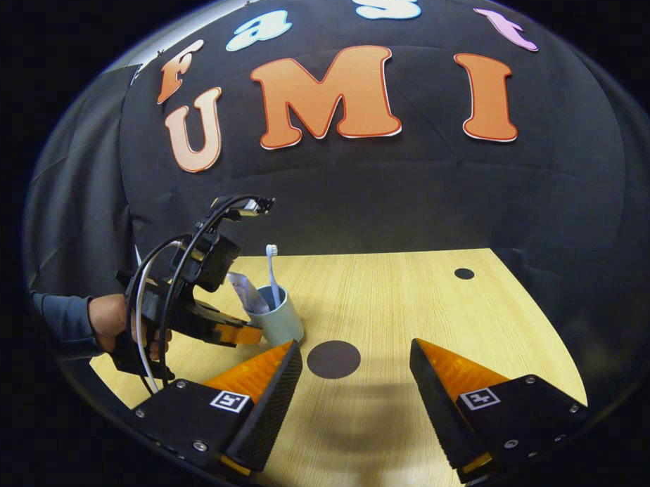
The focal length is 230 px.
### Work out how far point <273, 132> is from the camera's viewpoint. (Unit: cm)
The depth is 51.3 cm.

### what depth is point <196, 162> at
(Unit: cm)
Point <196, 162> sits about 59.6 cm away.

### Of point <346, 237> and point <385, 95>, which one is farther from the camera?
It's point <346, 237>.

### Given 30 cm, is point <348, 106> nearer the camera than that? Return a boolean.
False

